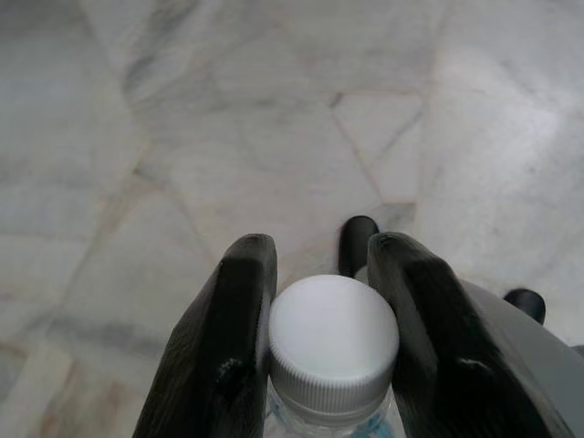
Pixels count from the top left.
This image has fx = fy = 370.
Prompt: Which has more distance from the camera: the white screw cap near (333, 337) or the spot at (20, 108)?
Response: spot at (20, 108)

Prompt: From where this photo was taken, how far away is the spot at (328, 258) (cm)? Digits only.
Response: 64.6

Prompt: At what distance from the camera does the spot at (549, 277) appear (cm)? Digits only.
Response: 62.6

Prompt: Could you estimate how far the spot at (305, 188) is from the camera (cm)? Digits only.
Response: 65.8

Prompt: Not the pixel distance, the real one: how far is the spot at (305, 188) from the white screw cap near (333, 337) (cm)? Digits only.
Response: 59.0

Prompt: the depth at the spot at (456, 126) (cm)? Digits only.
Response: 65.4

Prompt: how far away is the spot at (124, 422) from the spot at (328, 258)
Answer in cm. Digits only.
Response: 47.4

